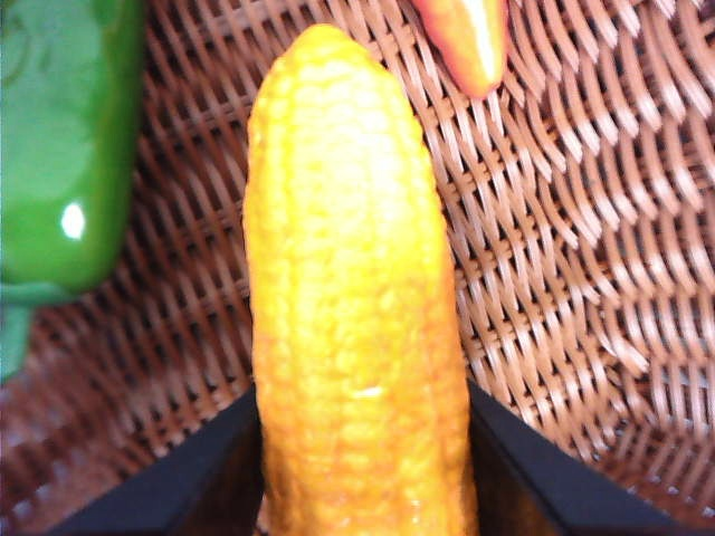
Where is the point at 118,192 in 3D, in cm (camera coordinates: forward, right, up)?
(11.9, -5.7, 1.8)

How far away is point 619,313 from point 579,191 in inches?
1.48

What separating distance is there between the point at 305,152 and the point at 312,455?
0.052m

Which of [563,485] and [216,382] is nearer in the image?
[563,485]

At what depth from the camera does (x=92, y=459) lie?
0.130m

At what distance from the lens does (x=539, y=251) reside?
0.501 ft

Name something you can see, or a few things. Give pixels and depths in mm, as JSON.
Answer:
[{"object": "corn", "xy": [351, 313], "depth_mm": 85}, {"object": "green vegetable", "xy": [56, 146], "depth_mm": 106}]

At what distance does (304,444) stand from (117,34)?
0.100 m

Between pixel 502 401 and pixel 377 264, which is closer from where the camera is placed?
pixel 377 264

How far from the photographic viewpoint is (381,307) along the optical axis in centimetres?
8.6

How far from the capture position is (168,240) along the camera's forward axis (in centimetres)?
14.3

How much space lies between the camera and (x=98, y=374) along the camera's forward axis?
14.1 cm

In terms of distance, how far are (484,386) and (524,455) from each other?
0.069 metres

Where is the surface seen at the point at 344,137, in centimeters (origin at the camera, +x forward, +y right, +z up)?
(9.0, -0.4, 2.3)

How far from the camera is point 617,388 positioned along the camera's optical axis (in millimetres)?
156

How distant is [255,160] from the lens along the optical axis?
0.095m

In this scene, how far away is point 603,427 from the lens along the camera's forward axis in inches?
6.15
